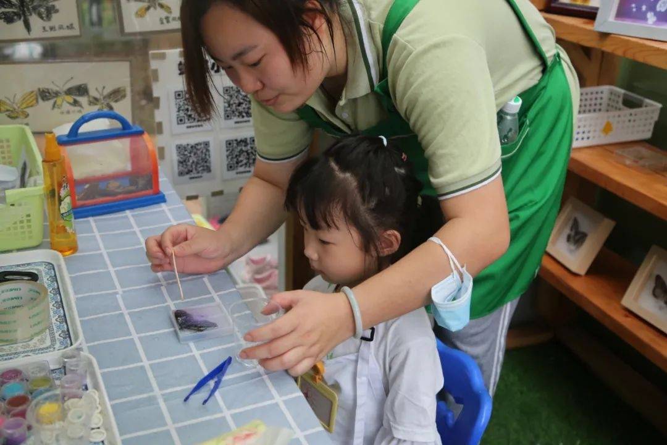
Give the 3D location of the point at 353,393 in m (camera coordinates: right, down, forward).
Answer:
(0.03, 0.29, 1.14)

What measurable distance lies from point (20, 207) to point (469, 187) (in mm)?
827

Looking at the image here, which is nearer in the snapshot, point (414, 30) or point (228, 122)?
point (414, 30)

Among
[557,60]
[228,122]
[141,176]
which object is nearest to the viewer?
[557,60]

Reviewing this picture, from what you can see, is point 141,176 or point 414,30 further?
point 141,176

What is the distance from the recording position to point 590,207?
2.06 m

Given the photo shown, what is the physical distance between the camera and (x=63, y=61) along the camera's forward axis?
1692 millimetres

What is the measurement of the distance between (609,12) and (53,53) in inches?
53.1

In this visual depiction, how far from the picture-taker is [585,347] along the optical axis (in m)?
2.28

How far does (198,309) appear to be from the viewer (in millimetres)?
1119

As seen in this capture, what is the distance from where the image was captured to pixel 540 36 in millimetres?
1183

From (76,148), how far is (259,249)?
3.45ft

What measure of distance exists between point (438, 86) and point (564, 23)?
3.29 ft

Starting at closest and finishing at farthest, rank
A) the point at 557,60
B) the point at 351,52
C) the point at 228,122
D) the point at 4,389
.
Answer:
1. the point at 4,389
2. the point at 351,52
3. the point at 557,60
4. the point at 228,122

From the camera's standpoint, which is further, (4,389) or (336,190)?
(336,190)

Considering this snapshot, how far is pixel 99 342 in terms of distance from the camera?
1037 mm

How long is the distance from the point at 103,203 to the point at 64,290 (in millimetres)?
386

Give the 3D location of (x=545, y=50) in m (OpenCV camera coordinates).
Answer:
(0.37, -0.30, 1.20)

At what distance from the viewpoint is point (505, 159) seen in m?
1.21

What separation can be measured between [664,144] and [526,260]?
93 cm

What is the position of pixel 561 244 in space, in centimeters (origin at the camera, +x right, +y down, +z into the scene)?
(68, 7, 204)

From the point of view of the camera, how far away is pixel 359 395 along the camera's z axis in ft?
3.71

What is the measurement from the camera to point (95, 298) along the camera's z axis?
116 cm
